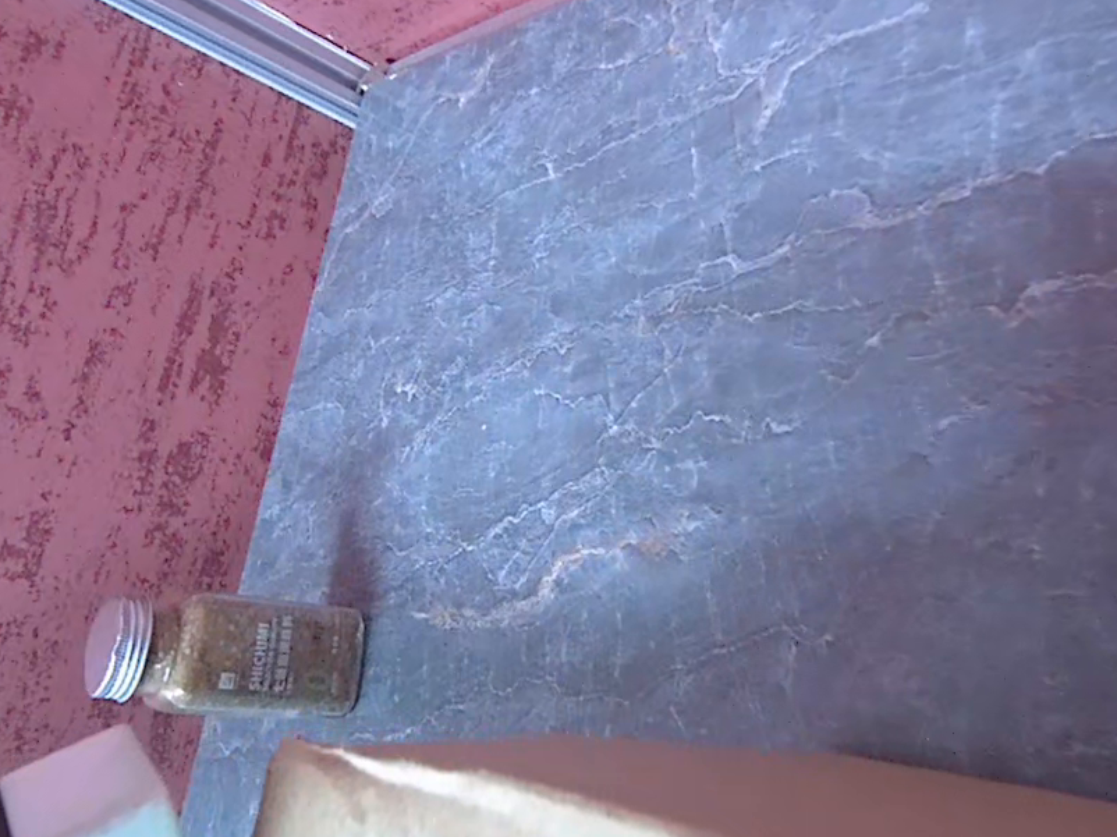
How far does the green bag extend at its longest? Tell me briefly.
I don't see the green bag anywhere in the frame.
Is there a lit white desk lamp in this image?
no
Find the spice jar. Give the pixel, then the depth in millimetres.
(234, 659), 432 millimetres
